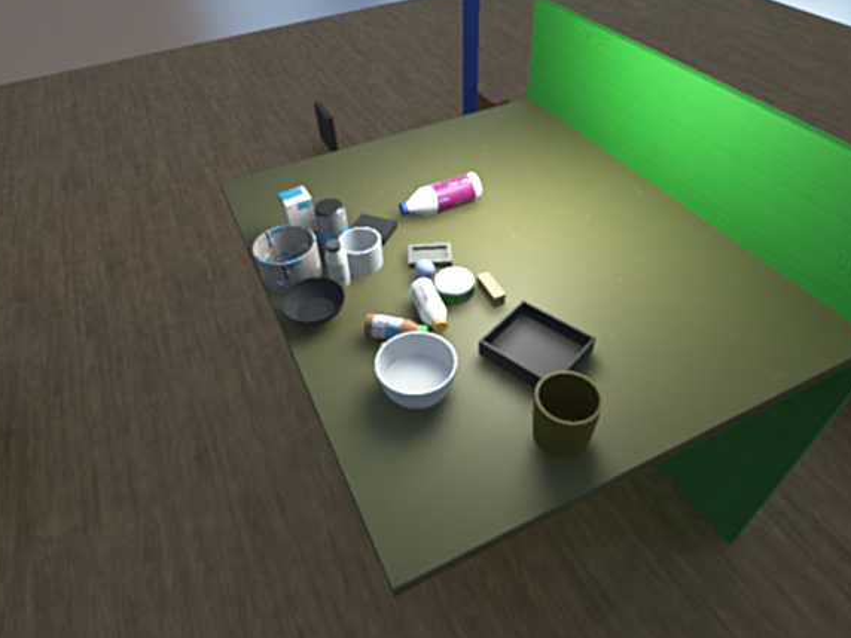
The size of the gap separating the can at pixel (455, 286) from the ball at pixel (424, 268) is 15 mm.
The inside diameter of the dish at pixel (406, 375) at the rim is 136 mm.
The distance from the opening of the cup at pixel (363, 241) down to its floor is 59 mm.
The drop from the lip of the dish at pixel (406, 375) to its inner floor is 49 mm.
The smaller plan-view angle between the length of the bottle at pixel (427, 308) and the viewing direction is 17 deg.
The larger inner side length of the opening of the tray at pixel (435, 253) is 78 mm.
